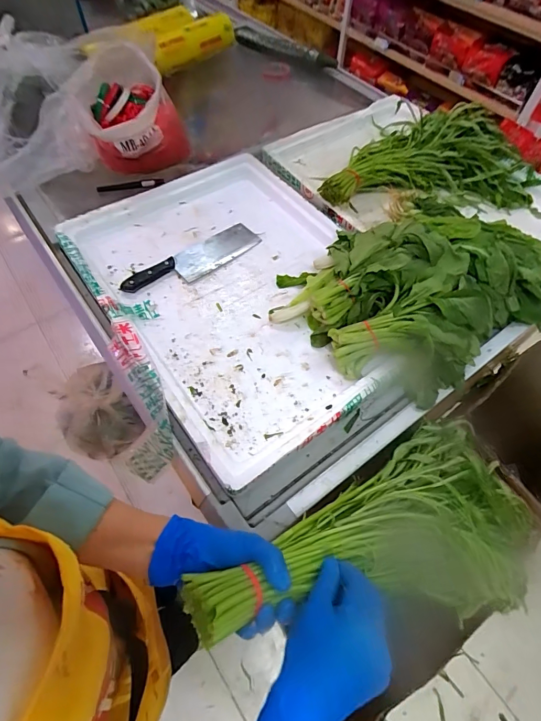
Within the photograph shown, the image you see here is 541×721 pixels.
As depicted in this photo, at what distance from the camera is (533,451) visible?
101.5 cm

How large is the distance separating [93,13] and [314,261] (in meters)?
1.581

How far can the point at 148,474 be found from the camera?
21.06 inches

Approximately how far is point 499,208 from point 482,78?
4.788 ft

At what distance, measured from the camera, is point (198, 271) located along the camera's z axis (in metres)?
0.697

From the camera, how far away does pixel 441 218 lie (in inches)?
27.73

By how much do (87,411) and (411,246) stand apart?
1.227 metres

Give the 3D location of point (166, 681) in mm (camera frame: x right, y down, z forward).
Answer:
(-171, 530, 630)

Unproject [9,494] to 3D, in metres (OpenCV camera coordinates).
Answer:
(-0.229, 0.118, 0.336)

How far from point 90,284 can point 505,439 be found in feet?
3.557

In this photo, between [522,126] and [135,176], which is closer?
[135,176]

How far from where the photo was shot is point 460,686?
3.611 feet

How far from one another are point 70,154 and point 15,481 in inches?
27.57

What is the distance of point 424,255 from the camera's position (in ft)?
1.922

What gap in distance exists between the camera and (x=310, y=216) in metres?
0.784

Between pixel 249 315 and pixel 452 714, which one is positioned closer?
pixel 249 315

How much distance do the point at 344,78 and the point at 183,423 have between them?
115.5 centimetres

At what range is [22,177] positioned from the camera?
763 mm

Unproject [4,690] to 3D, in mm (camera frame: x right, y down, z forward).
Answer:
(-157, 195, 226)

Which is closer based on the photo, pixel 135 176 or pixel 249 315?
pixel 249 315

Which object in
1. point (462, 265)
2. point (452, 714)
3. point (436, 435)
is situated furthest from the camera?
point (452, 714)

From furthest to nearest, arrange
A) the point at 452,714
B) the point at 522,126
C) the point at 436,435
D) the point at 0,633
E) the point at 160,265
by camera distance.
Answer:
the point at 522,126 > the point at 452,714 > the point at 160,265 > the point at 436,435 > the point at 0,633

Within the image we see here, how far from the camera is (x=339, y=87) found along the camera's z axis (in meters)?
1.160
